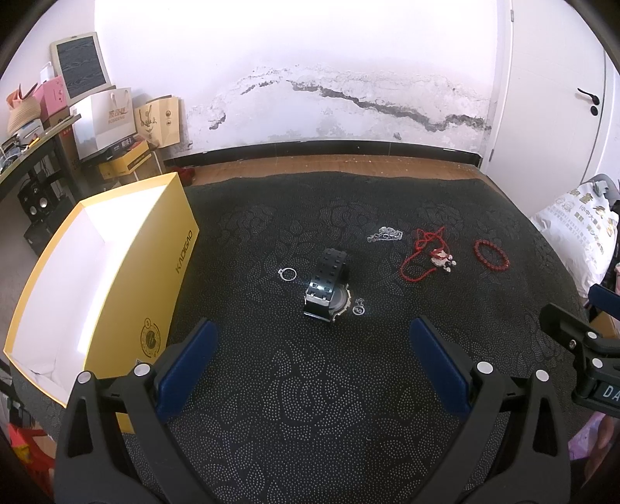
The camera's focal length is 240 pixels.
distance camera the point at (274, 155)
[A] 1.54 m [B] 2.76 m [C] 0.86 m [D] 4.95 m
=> [A]
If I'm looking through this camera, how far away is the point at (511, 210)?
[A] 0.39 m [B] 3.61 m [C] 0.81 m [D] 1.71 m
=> [A]
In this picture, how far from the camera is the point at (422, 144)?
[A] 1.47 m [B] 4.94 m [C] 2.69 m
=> [A]
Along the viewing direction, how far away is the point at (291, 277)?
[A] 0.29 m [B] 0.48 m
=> [A]
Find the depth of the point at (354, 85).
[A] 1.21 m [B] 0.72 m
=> [A]
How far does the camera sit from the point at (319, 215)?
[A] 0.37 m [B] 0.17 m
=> [A]
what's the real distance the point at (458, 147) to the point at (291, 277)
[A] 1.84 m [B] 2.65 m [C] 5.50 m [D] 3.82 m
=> [A]
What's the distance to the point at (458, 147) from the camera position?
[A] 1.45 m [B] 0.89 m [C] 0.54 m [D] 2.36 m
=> [A]
